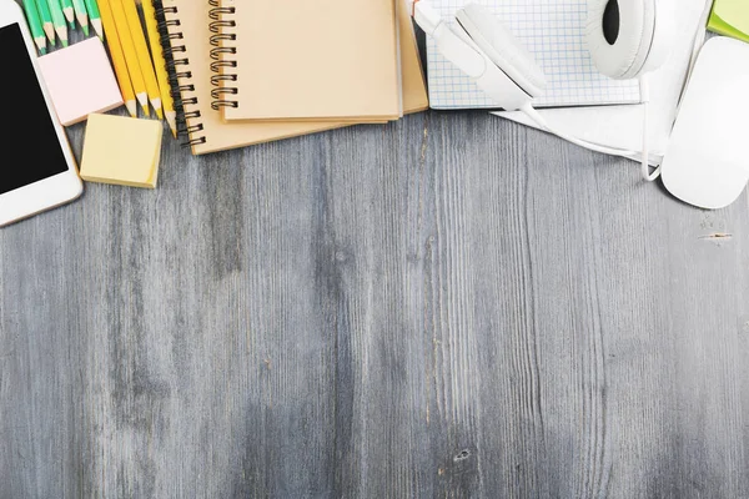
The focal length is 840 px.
depth from camera for the yellow sticky note pad
Reply in plain English. I'd estimate 55.0cm.
What's the minimum gripper opening that fits around the yellow sticky note pad? Reply in plain English. About 5.0cm, judging by the image.
